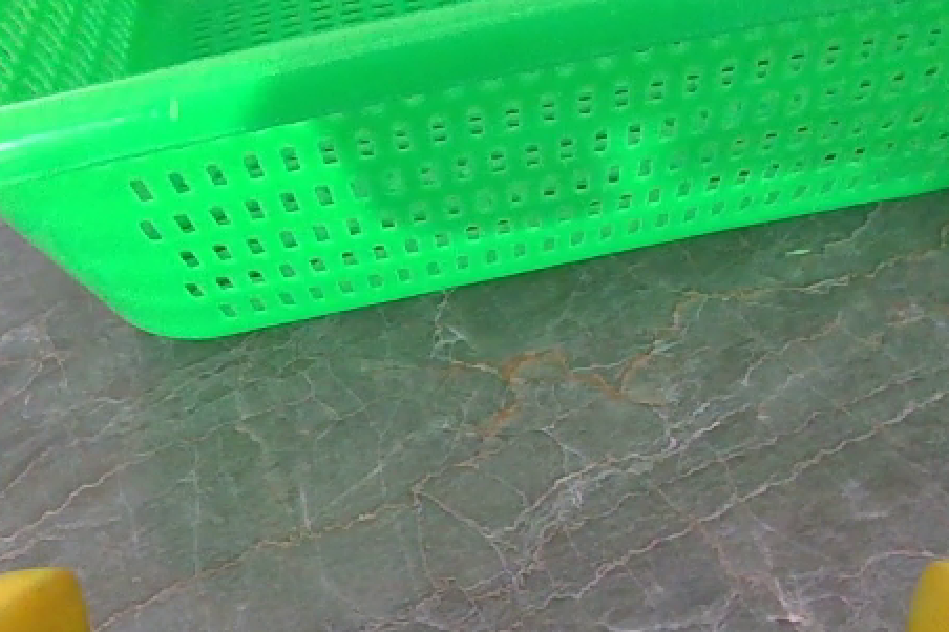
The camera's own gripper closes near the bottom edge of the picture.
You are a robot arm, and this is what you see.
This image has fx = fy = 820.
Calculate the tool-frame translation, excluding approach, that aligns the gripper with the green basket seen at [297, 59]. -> To center the green basket seen at [297, 59] on the tool axis, the gripper moves 3.0 centimeters to the left and 5.0 centimeters up.
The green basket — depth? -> The green basket sits 12.3 centimeters from the camera.
